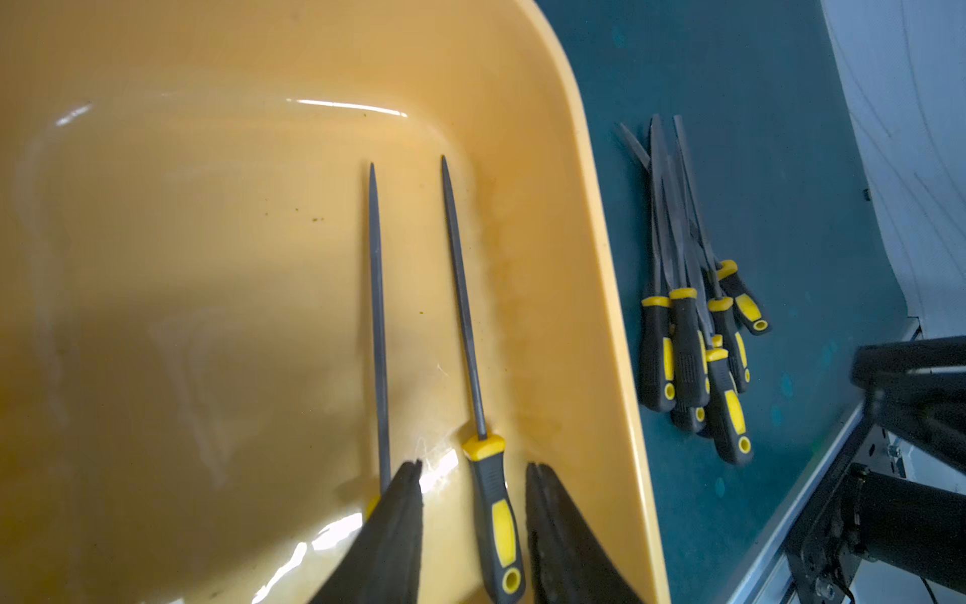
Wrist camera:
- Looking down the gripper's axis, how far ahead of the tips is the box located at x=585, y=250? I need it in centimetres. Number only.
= 3.4
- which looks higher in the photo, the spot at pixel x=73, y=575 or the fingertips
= the fingertips
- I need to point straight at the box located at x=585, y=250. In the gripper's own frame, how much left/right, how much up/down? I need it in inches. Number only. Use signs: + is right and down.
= [+1.3, -2.1]
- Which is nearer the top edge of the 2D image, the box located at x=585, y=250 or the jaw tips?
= the box located at x=585, y=250
